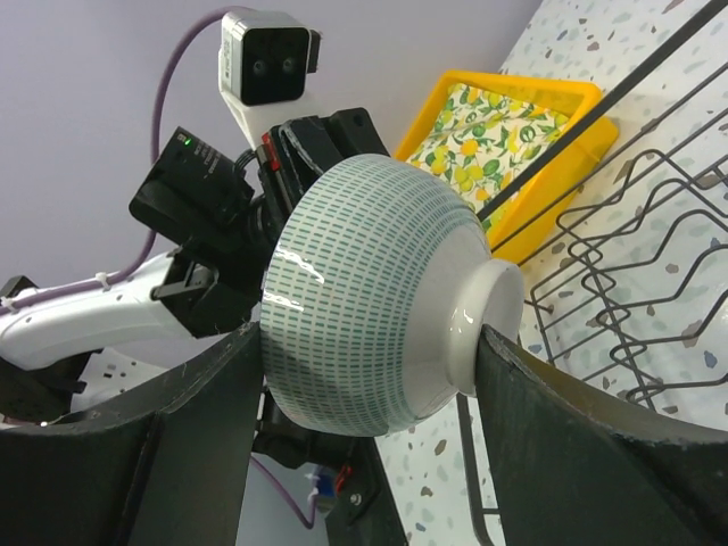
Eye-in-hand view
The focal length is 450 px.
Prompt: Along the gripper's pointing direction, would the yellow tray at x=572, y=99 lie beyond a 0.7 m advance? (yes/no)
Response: No.

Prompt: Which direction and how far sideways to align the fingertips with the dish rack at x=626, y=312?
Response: Right: 20 cm.

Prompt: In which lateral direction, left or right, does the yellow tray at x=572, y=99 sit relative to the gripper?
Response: Right.

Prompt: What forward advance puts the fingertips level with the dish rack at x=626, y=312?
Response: 13 cm.

